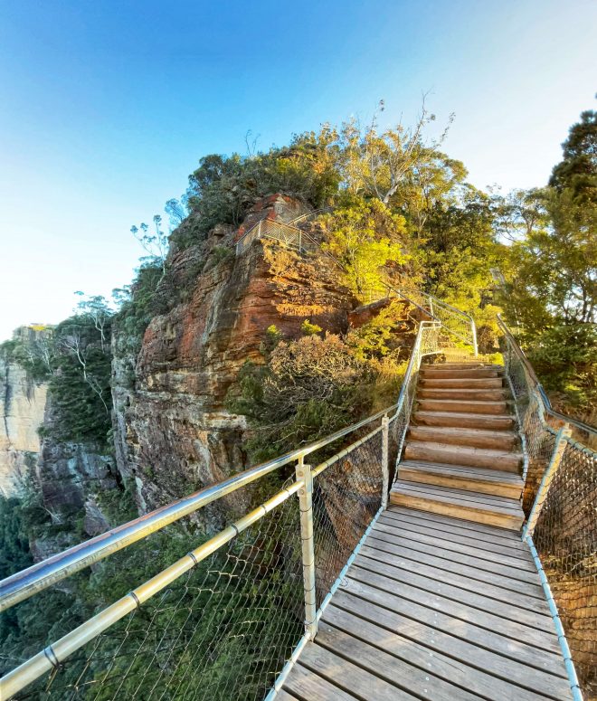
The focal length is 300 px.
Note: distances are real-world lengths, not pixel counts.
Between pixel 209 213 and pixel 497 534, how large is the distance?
50.6 feet

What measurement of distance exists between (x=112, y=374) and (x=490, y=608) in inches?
750

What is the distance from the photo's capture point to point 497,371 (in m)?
6.02

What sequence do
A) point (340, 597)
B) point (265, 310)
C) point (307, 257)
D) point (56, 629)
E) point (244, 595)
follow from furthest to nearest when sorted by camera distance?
point (56, 629), point (307, 257), point (265, 310), point (244, 595), point (340, 597)

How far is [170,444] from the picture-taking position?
1152cm

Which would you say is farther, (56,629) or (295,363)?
(56,629)

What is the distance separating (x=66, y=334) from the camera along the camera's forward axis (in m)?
22.8

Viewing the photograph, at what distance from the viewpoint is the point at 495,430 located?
4730 millimetres

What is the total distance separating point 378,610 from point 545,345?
19.2 ft

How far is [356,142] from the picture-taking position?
1559 centimetres

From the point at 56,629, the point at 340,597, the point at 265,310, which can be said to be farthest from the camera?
the point at 56,629

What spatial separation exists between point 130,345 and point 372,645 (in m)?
16.5

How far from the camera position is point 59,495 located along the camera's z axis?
19.8 meters

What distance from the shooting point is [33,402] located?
2655 centimetres

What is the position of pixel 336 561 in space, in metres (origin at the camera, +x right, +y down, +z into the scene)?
(0.54, 3.05, 4.32)

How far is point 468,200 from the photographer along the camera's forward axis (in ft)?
51.4

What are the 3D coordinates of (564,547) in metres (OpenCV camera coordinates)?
(3.21, 2.38, 3.60)

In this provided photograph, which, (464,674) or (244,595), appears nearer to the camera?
(464,674)

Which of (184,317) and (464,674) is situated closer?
(464,674)

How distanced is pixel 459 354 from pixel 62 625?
2018 centimetres

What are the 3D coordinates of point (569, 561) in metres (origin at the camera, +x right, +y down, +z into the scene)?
(3.22, 2.50, 3.55)

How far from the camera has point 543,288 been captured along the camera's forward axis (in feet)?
20.2

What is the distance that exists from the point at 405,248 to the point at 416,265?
1045mm
